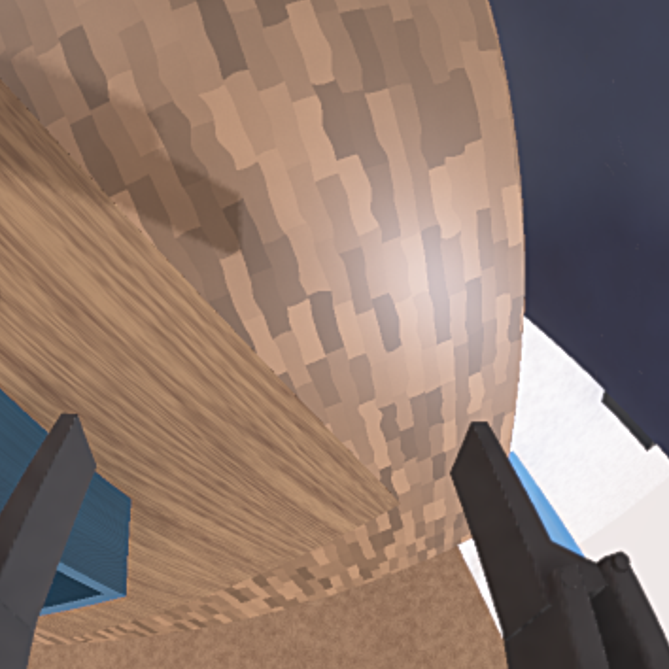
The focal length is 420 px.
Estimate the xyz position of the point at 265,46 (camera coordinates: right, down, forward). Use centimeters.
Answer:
(-1.8, -9.1, 10.9)

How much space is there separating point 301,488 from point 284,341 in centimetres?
10.1

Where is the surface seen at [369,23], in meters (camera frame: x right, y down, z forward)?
(0.016, -0.104, 0.113)

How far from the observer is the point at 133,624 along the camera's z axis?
11.33 inches

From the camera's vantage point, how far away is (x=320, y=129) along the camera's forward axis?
12.9 cm

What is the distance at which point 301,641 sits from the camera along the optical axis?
0.49m

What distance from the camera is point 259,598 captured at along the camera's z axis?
0.980 feet

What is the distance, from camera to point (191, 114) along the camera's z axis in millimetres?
113

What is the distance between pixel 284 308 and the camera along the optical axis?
0.16m

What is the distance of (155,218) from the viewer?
12.7 cm

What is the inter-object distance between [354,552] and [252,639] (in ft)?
1.26

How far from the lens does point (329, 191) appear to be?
0.464 feet

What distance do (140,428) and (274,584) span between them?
0.20m

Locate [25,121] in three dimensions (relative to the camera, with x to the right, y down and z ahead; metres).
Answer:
(-0.095, -0.070, 0.094)

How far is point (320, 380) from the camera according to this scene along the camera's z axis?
18.5 cm
